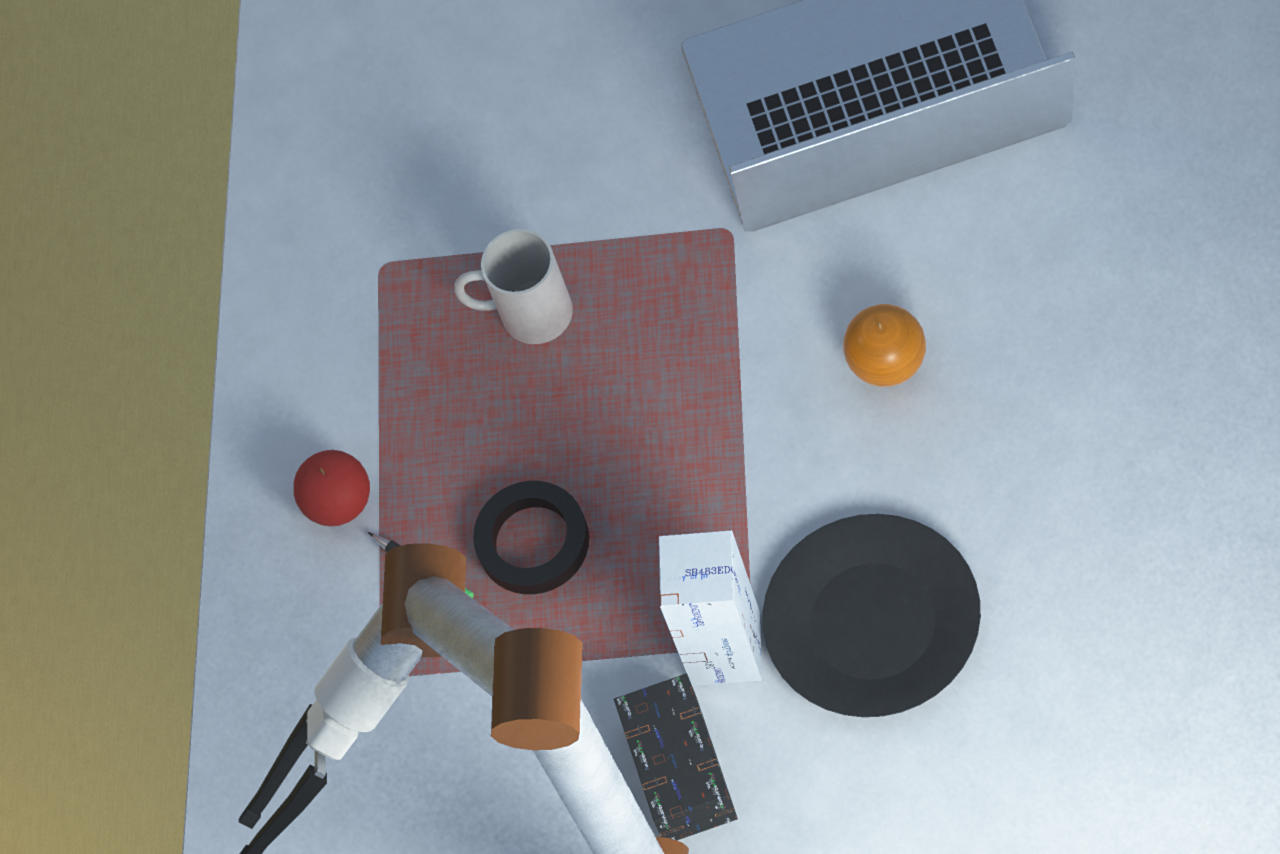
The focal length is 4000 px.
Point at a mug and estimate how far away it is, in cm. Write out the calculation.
Position in the image: (522, 286)
Edge pixels: (484, 253), (566, 326)
Span in pixels = √((566 − 484)² + (326 − 253)²) = 110 px
Physical span ≈ 11.8 cm
Depth = focal length × physical span / span in pixels = 4000 × 11.8 / 110 = 429.1 cm
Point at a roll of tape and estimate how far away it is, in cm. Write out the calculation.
Position in the image: (514, 504)
Edge pixels: (480, 562), (581, 512)
Span in pixels = √((581 − 480)² + (562 − 512)²) = 113 px
Physical span ≈ 11.2 cm
Depth = focal length × physical span / span in pixels = 4000 × 11.2 / 113 = 396.5 cm
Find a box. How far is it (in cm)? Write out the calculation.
Position in the image: (675, 758)
Edge pixels: (650, 686), (699, 831)
Span in pixels = √((699 − 650)² + (831 − 686)²) = 153 px
Physical span ≈ 14.6 cm
Depth = focal length × physical span / span in pixels = 4000 × 14.6 / 153 = 381.7 cm
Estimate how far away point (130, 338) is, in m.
5.163
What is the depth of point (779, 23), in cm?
419.6
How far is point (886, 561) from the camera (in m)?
3.929
